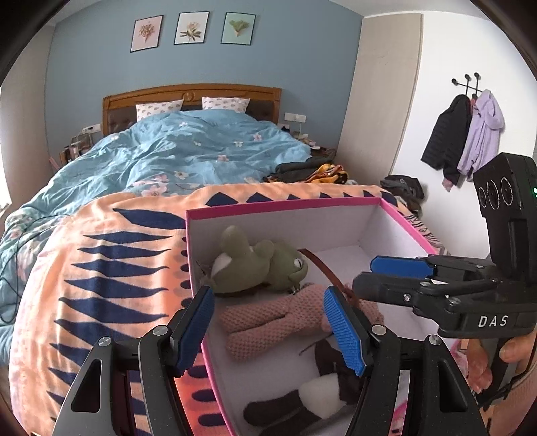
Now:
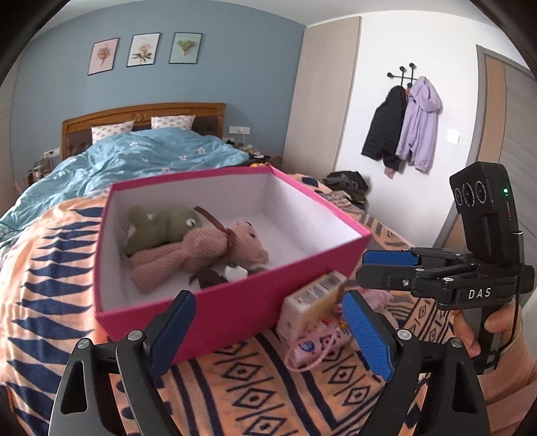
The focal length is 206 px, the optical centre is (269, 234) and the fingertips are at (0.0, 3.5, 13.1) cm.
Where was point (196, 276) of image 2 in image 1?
[311, 351]
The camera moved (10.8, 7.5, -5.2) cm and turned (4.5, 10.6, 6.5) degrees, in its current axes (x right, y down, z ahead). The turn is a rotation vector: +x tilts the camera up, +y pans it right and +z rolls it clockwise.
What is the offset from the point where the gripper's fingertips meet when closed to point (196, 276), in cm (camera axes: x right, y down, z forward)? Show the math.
Same point in image 1: (311, 351)
Lens distortion: too large to triangulate
Depth: about 23.0 cm
Right of the camera: about -8.6 cm
Down from the camera: about 5.0 cm
From the fingertips = (right, down, depth) - fingertips = (-8.6, 5.0, 23.0) - (0.0, 3.5, 13.1) = (-8.6, 1.5, 9.9) cm
If I closed now, would that point be between the fingertips? no
